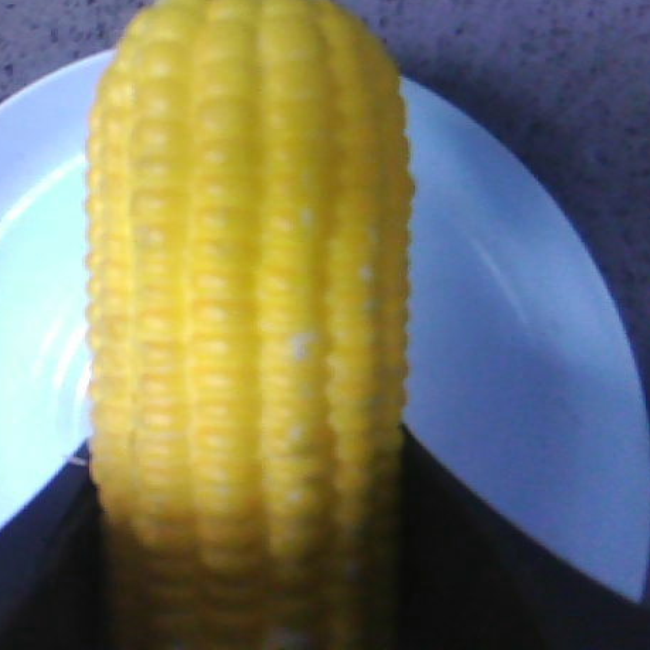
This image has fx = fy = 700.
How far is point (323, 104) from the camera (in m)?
0.08
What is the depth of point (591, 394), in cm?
14.5
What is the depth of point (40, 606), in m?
0.07
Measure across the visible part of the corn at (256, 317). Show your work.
Physical span ≈ 4.2 cm
Opposite edges: (89, 317), (407, 317)
Span in the image = 407 − 89 = 318 px
